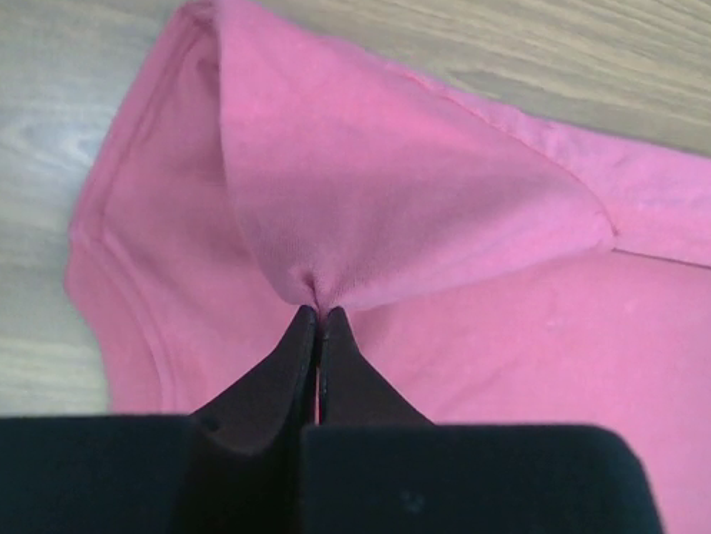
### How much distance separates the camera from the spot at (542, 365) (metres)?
about 0.318 m

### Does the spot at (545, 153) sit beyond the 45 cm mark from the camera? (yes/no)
no

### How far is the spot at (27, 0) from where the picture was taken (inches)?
about 9.0 in

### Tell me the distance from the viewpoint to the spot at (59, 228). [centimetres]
about 24.4 cm

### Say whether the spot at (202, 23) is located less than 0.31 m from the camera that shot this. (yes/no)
yes

